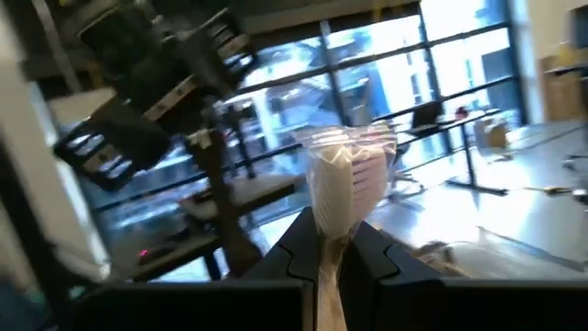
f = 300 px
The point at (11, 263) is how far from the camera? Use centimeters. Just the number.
275.6
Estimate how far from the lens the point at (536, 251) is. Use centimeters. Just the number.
194.1
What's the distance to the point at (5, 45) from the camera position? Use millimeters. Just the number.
2902
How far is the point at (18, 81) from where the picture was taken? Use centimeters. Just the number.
287.8
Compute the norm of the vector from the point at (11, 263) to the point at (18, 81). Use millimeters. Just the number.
1735
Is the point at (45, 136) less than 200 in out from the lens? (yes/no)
Yes
